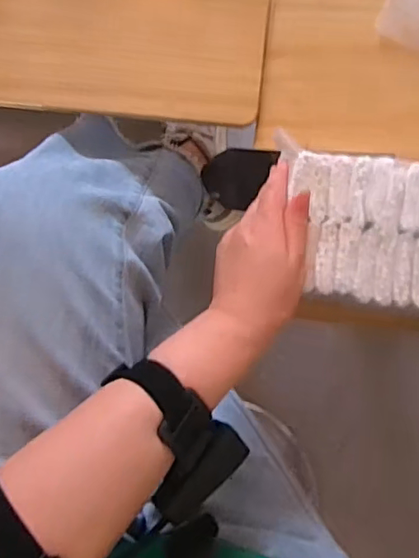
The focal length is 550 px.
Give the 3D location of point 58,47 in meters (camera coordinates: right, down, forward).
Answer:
(-0.158, -0.242, 0.531)

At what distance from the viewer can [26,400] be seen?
417mm

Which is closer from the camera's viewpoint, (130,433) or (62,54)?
(130,433)

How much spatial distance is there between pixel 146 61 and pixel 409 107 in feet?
0.863

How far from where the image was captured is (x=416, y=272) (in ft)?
1.416

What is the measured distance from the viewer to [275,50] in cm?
50.0

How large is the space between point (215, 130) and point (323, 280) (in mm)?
479

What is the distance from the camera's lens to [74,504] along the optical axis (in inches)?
13.05

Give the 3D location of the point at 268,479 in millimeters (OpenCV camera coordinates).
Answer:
(49, 157, 494)

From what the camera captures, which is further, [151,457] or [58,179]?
[58,179]

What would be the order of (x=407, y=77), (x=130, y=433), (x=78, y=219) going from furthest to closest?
(x=407, y=77) > (x=78, y=219) > (x=130, y=433)

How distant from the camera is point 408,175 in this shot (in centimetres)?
43.1

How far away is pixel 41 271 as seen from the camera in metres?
0.411

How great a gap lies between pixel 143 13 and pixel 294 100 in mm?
176

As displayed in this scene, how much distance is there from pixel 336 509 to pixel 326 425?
138 millimetres

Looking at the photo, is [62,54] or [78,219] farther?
[62,54]

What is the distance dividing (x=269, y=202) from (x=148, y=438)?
0.192 m

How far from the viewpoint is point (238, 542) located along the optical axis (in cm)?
46.0

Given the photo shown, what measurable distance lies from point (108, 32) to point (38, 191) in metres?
0.207

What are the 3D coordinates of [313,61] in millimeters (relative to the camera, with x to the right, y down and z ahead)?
(103, -215, 503)

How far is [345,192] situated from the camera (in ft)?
1.425

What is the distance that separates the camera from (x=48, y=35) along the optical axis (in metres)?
0.529

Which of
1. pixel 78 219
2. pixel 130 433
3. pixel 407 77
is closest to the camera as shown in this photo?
pixel 130 433
